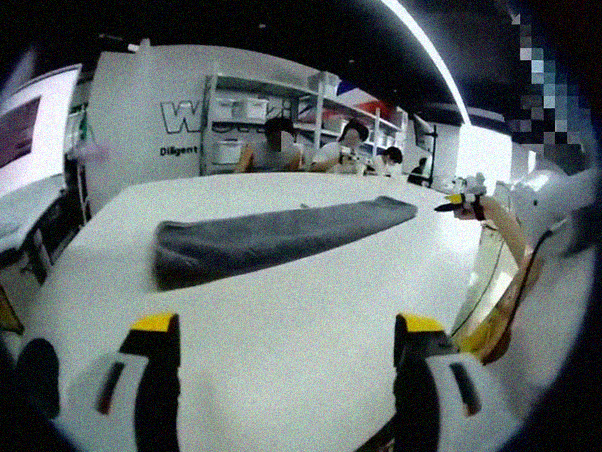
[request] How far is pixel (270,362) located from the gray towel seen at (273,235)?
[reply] Approx. 21.4 cm
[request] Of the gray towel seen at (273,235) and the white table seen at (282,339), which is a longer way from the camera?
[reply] The gray towel
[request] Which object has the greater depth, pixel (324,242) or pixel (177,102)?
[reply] Pixel (177,102)
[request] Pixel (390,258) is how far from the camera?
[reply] Approx. 31.0 cm
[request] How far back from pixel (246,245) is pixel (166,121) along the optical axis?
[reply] Approx. 158.4 cm
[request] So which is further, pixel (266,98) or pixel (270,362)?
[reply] Pixel (266,98)
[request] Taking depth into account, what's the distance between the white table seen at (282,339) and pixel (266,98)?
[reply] Approx. 307.1 cm
